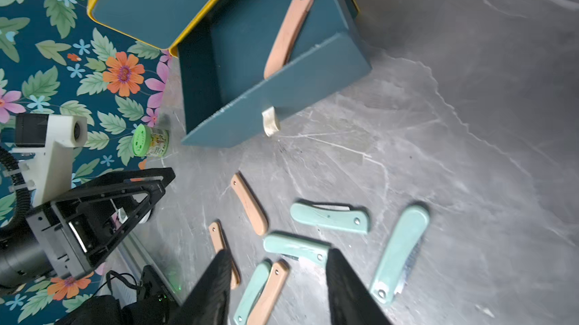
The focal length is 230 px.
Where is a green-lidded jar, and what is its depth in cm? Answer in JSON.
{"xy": [150, 142], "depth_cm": 49.8}
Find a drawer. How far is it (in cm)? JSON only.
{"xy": [224, 50], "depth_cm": 30.8}
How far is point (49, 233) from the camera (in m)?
0.195
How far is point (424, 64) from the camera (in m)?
0.236
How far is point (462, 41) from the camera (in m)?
0.220
